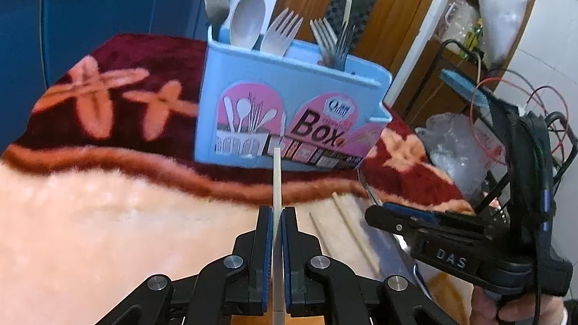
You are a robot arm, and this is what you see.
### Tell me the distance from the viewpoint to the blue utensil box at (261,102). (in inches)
Along the camera's viewing axis, the blue utensil box at (261,102) is 7.1 in out.

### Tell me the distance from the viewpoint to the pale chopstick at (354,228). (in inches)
Along the camera's viewing axis, the pale chopstick at (354,228) is 7.9 in out.

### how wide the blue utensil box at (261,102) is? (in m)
From the image, the width of the blue utensil box at (261,102) is estimated at 0.124 m.

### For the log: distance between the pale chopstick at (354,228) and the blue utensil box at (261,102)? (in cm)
A straight line from the pale chopstick at (354,228) to the blue utensil box at (261,102) would be 13.2 cm long.

